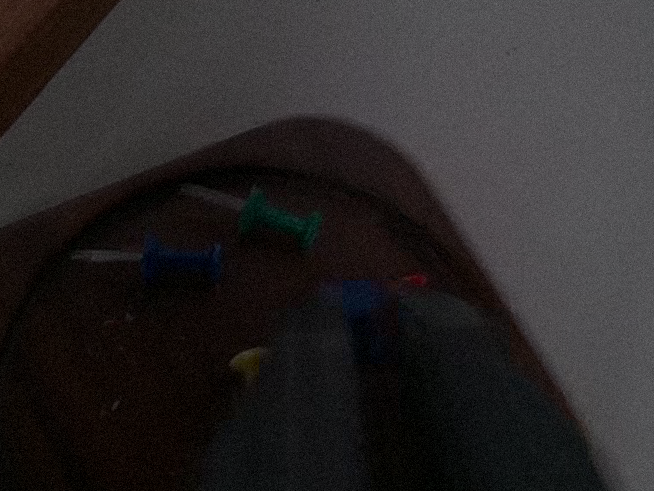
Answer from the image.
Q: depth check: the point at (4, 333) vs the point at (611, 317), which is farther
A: The point at (611, 317)
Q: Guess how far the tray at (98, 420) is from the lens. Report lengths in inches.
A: 4.2 inches
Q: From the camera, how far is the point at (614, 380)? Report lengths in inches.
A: 5.3 inches
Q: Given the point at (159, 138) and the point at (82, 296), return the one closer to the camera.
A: The point at (82, 296)
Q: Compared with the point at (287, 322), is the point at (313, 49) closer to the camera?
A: No
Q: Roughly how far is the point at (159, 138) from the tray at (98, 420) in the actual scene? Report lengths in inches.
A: 2.2 inches
